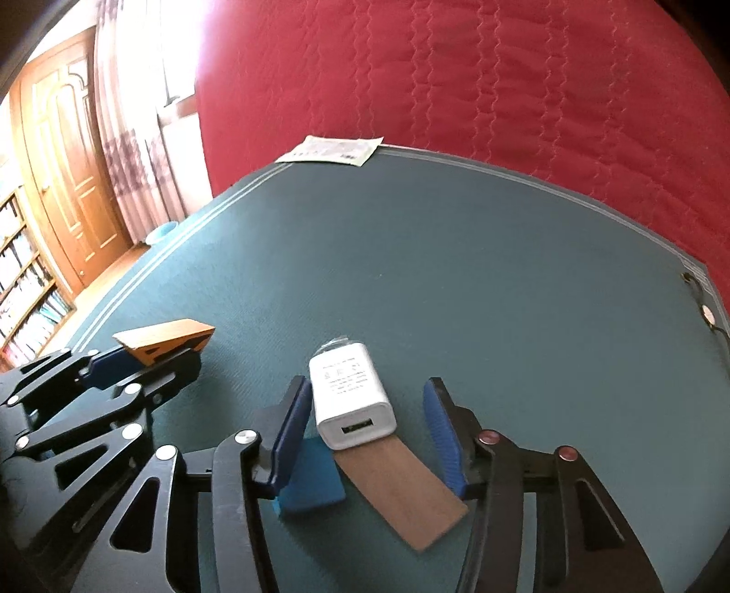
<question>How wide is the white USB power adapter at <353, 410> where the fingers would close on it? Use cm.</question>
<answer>Around 2.7 centimetres.</answer>
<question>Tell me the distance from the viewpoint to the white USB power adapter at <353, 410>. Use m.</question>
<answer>Around 0.096 metres.</answer>
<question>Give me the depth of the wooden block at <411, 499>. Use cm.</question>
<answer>Around 9.0 centimetres.</answer>
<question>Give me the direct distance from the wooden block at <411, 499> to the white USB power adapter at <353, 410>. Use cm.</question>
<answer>Around 4.4 centimetres.</answer>
